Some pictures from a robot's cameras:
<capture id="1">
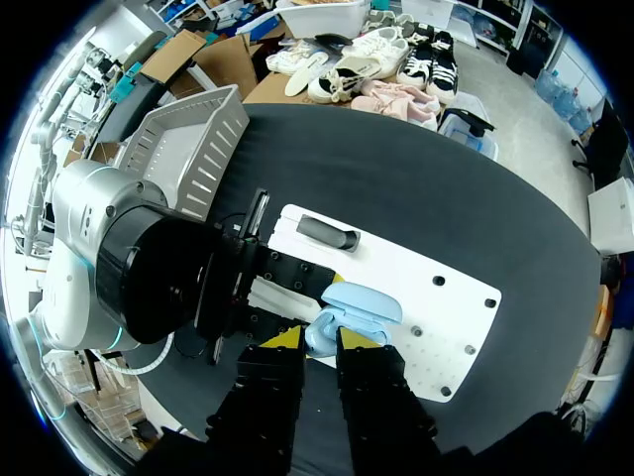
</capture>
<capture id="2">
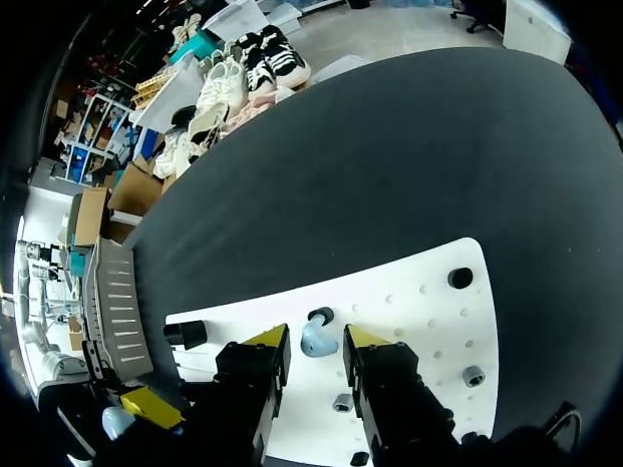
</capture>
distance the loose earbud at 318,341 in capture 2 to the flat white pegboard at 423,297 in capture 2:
6.1 centimetres
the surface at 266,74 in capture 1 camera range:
94.5 centimetres
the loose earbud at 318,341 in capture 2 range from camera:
8.6 centimetres
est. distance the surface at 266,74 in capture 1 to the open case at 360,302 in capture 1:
145.0 centimetres
